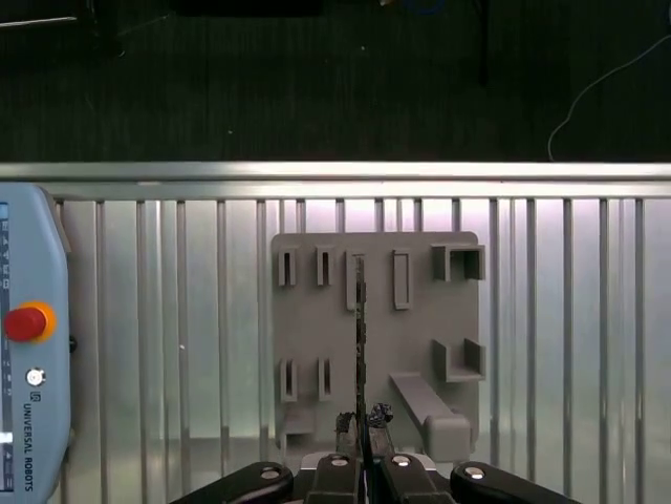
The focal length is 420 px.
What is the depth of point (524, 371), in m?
0.429
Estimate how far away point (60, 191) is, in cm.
40.4
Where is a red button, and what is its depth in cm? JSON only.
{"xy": [24, 322], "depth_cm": 34.5}
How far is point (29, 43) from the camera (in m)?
1.203
